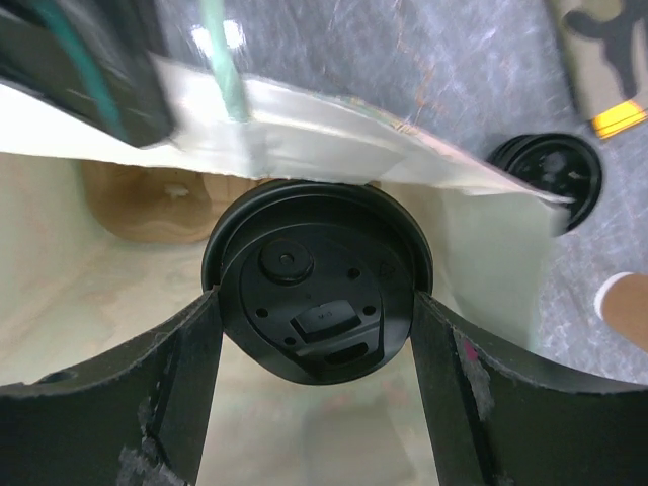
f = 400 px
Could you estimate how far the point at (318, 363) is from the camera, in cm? 15.7 centimeters
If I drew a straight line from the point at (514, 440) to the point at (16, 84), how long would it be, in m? 0.112 meters
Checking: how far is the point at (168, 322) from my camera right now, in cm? 11.0 centimeters
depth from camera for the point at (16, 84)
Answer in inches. 2.9 inches
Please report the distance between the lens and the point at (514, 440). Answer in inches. 2.7 inches
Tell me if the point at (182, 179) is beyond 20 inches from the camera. no
